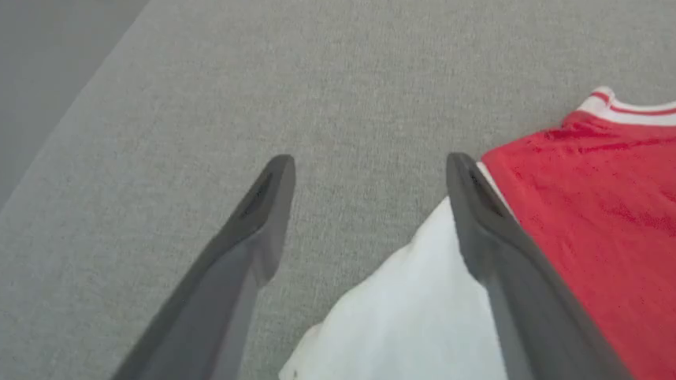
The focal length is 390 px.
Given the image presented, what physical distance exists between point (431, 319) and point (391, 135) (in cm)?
10.2

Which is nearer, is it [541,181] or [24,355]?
[541,181]

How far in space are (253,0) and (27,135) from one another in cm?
79.1

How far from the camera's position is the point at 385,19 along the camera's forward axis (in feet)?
0.90

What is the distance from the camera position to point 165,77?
28.8 cm

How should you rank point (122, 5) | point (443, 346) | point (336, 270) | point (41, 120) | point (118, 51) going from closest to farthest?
point (443, 346)
point (336, 270)
point (118, 51)
point (41, 120)
point (122, 5)

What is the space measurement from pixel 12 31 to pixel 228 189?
4.017 feet

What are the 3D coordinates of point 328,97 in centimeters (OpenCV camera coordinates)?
(-0.6, -6.1, 24.7)

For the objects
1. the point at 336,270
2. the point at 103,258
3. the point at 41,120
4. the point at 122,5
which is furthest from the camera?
the point at 122,5

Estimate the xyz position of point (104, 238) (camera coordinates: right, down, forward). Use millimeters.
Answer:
(-137, 28, 234)

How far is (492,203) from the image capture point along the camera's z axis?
87 mm

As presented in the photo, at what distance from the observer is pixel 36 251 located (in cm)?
24.3

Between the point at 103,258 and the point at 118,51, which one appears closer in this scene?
the point at 103,258

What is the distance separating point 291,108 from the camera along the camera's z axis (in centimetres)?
24.9

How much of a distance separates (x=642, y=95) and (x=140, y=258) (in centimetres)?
30.4

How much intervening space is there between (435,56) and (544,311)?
0.22 meters

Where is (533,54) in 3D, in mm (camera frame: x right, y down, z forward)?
(128, -89, 237)

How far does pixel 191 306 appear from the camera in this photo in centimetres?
6.7

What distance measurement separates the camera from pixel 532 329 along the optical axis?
6.3 cm

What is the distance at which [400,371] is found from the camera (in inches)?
7.07

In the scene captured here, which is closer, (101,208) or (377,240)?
(377,240)

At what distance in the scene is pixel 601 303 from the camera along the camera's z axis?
16.6 centimetres

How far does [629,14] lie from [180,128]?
0.32 metres
